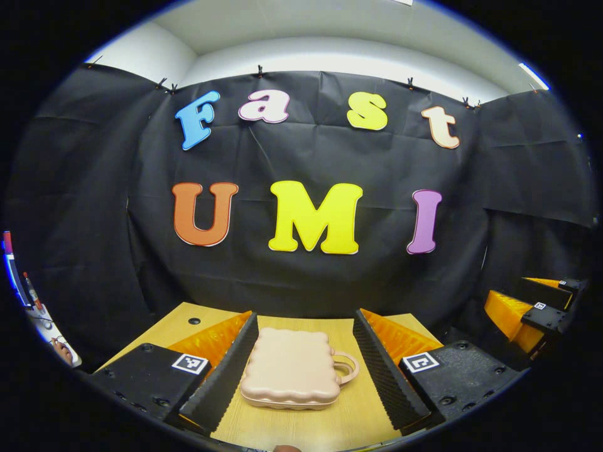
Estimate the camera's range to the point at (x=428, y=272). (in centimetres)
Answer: The point at (x=428, y=272) sits about 74.8 centimetres away.
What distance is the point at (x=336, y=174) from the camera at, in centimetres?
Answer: It's roughly 73.9 centimetres from the lens.
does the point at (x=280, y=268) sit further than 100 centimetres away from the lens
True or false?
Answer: False
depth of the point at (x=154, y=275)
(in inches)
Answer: Maybe 29.9 inches.
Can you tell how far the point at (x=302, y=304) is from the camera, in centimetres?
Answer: The point at (x=302, y=304) sits about 77.1 centimetres away.
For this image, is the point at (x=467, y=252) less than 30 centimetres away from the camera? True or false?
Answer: False
